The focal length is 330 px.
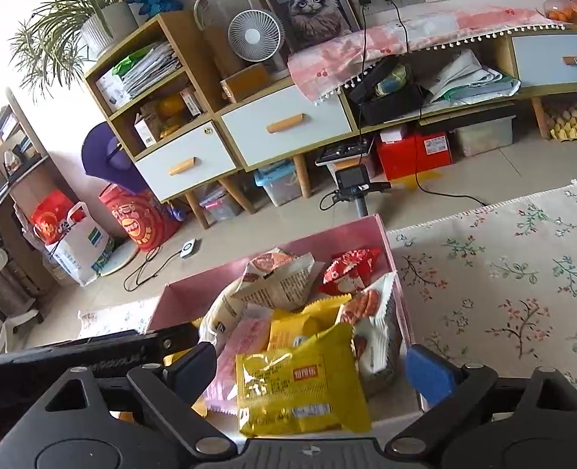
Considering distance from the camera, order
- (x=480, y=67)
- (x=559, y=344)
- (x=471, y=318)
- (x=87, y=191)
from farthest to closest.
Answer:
(x=87, y=191), (x=480, y=67), (x=471, y=318), (x=559, y=344)

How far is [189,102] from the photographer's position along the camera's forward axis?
1.129m

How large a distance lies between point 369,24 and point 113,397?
1224 mm

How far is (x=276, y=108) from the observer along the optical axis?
0.962 m

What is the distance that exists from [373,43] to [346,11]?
0.264 metres

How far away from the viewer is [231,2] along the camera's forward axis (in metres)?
0.957

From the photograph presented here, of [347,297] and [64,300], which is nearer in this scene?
[347,297]

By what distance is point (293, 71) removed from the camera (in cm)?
90.9

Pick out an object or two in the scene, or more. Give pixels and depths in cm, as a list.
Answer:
- yellow packet [300,392]: 17.2 cm

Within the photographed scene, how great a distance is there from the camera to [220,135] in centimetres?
104.8

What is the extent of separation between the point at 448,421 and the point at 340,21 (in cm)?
121.7

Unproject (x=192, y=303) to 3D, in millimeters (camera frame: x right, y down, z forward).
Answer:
(-113, 78, 373)

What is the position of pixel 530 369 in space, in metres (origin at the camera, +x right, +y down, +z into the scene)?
(0.164, 0.088, 0.169)

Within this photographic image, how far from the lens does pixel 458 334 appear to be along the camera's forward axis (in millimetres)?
220

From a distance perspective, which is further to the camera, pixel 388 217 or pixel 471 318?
pixel 388 217

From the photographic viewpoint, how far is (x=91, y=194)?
160.3 cm

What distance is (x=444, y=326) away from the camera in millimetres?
231

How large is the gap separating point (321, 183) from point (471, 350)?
1.026 meters
